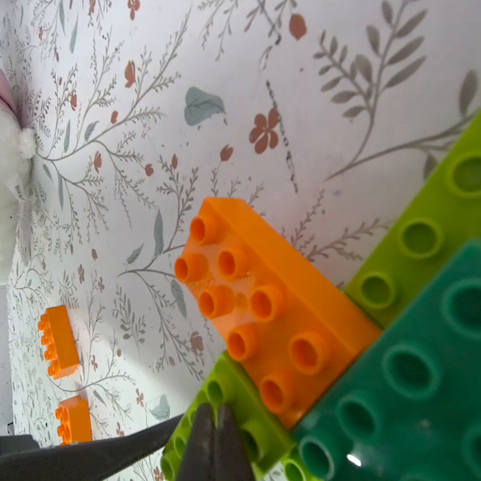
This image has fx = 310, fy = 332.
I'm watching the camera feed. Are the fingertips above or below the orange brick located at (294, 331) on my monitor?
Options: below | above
below

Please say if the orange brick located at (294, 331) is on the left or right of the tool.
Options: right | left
right

